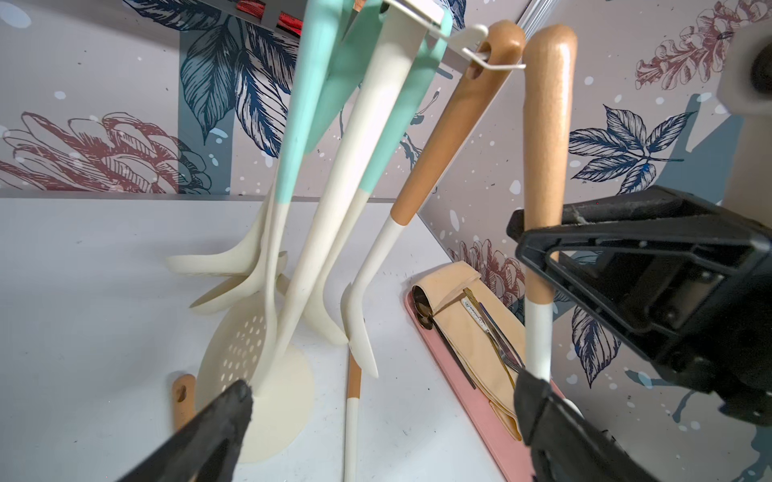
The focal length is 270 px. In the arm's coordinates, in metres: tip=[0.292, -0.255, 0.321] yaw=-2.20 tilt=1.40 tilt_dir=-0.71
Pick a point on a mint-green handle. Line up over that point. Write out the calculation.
Mint-green handle: pixel (323, 15)
Going straight down, the gripper lands: below the picture
Offset right in the picture ≈ -0.067 m
Offset up in the picture ≈ 0.106 m
Picture right, in the arm's axes = (cos(yaw), sin(yaw)) = (cos(-2.20), sin(-2.20)) = (-0.589, -0.808)
Picture up, in the arm's axes = (-sin(yaw), cos(yaw)) = (0.808, -0.589)
Move = offset right × picture right + offset up × picture up = -0.067 × (-0.589, -0.808) + 0.106 × (0.808, -0.589) = (0.125, -0.008) m
Goal = tip + move = (0.292, -0.255) + (0.125, -0.008) = (0.417, -0.263) m
Length of the move = √(0.125² + (-0.008)²) = 0.125 m
Already lined up (within 0.02 m)? 0.125 ≥ 0.02, so no
